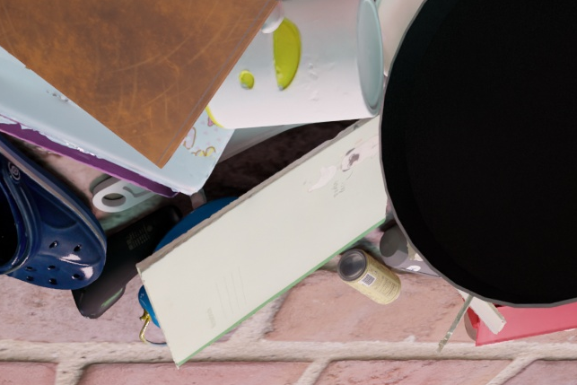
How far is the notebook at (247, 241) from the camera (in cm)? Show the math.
Edge pixels: (156, 315), (381, 165)
Physical size ~ 23.4 cm
Size in pixels = sqrt((381 - 156)**2 + (315 - 165)**2) = 270 px
Focal length ~ 820 px
Distance = focal length * physical size / size in pixels = 820 * 23.4 / 270 = 71.1 cm
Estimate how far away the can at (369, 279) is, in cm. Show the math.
Edge pixels: (340, 256), (399, 295)
Physical size ~ 7.6 cm
Size in pixels = sqrt((399 - 340)**2 + (295 - 256)**2) = 71 px
Distance = focal length * physical size / size in pixels = 820 * 7.6 / 71 = 87.8 cm
